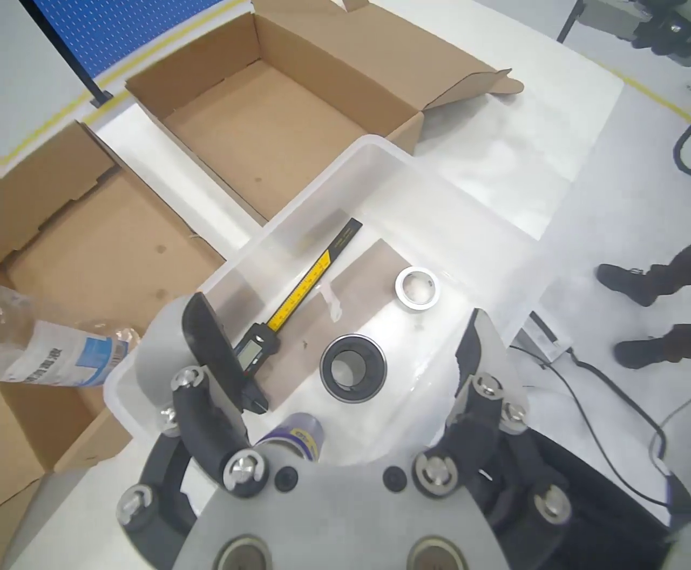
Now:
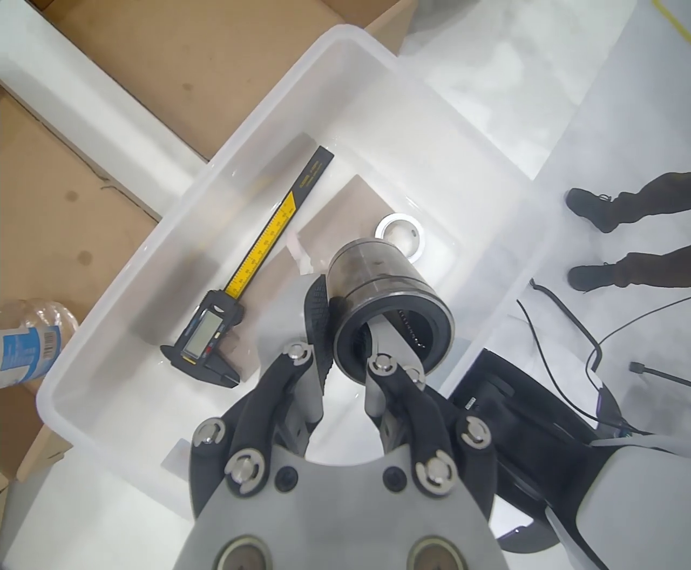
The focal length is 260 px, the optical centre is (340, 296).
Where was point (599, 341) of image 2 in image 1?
[660, 423]
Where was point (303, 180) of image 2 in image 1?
[337, 242]
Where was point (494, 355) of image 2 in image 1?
[543, 438]
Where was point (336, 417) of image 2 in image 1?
[358, 458]
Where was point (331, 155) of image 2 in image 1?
[360, 224]
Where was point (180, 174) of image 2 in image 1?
[244, 236]
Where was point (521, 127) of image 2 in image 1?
[520, 200]
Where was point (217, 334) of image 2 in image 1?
[255, 361]
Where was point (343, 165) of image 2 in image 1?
[370, 231]
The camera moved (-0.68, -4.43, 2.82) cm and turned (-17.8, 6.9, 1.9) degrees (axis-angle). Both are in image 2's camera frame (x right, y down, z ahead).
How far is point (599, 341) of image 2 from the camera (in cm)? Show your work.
In image 1: (660, 423)
Lens distortion: too large to triangulate
Depth ≈ 104.1 cm
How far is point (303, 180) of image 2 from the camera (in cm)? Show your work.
In image 1: (337, 242)
Lens distortion: small
Without the rotation = (337, 242) rotated by (17.8, -6.9, -1.9) degrees = (299, 148)
Parallax in y = 148 - 180 = -32 px
Pixels from centre = 148 - 296 = -148 px
Depth = (focal length × move down - pixels from centre × move ahead) / parallax = (260 × (-4.43) - (-148) × 2.82) / (-32) = (-1151.8 - (-417.36)) / (-32) = -734.44 / (-32) = 23.0 cm
